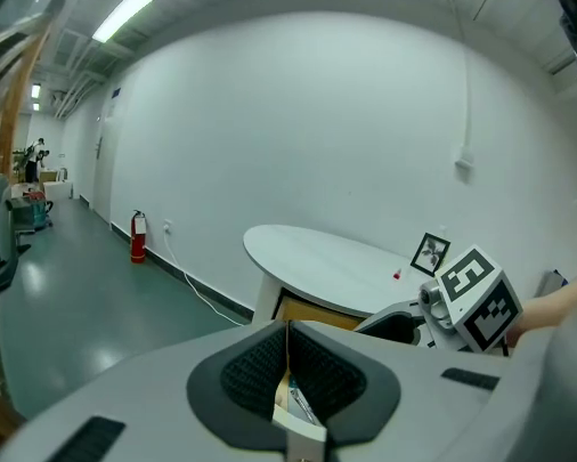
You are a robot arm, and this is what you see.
### How far from the camera would you say the spot at (258,385) is in millimeters?
I'd estimate 68 millimeters.

### Going by depth from the camera, is the spot at (267,313) the nearer one relative to the spot at (437,301)? Return a boolean.
false

### What's the distance from my viewpoint to the spot at (170,193) in millimeters?
The depth is 1176 millimeters.

### Judging from the image, how far is the spot at (437,301) from the spot at (219,96) in millimeters?
Close to 1432 millimeters.

### Which is closer: the spot at (221,195), the spot at (183,288)?
I'd say the spot at (221,195).

### Is the spot at (219,96) less than 500 millimeters away from where the picture was taken? Return a boolean.
false

### how far between the spot at (183,288) and the spot at (221,195)
Measure in millimeters.
I'd say 825 millimeters.

